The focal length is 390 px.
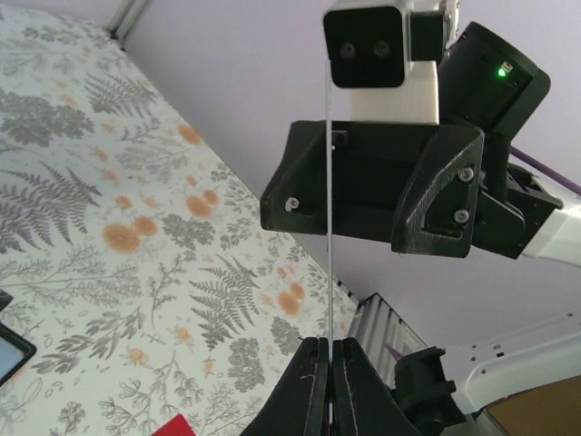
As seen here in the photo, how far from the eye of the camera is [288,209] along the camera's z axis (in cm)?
18.3

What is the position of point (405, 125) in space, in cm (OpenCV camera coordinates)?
(6.0, -4.8, 19.9)

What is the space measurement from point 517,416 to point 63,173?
2.877ft

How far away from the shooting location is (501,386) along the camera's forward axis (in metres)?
0.405

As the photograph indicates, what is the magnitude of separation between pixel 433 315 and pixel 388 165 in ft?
2.130

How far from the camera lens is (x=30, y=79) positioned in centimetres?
52.7

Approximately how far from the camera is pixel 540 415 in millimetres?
719

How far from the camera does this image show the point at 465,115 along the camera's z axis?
252 millimetres

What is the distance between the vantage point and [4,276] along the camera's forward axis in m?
0.356

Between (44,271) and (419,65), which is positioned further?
(44,271)

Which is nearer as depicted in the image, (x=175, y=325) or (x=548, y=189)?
(x=548, y=189)

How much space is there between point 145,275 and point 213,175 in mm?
259

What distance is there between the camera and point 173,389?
15.39 inches

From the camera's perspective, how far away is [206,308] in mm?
483

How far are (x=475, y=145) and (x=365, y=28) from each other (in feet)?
0.250

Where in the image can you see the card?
(329, 208)

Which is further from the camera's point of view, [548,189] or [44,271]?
[44,271]

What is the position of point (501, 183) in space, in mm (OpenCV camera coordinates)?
(151, -24, 268)
